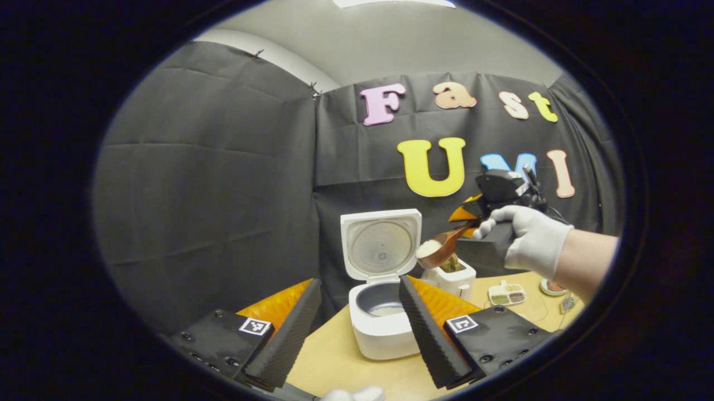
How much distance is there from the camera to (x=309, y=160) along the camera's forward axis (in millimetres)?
1048

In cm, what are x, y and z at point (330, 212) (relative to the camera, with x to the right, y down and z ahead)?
(-15.9, 6.1, 103.1)

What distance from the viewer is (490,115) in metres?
0.667

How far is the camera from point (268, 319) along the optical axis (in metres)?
0.073

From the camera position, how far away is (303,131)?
1014mm

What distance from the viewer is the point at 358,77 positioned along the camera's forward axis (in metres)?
2.243

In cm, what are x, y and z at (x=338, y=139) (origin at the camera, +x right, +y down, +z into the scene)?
(-11.6, -45.1, 103.9)

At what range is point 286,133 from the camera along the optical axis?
2.929 ft

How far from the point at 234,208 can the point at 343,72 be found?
2856 millimetres

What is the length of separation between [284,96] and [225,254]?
1044 mm

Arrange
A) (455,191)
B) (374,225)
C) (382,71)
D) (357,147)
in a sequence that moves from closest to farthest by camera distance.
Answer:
1. (374,225)
2. (455,191)
3. (357,147)
4. (382,71)

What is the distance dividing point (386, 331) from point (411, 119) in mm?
1058

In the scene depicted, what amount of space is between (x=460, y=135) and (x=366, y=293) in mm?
932

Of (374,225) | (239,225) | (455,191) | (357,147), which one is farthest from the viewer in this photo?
(357,147)

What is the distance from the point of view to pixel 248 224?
664 millimetres

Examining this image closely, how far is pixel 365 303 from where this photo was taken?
488 millimetres

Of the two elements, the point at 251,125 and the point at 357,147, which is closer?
the point at 251,125

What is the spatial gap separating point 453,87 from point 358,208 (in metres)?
1.049

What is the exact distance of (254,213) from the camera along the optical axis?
2.292 ft

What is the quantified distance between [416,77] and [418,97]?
0.789 ft

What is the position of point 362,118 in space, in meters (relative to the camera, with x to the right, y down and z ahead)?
(0.029, -0.600, 0.991)

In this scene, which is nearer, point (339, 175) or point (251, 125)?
point (251, 125)

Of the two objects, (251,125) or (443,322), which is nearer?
(443,322)
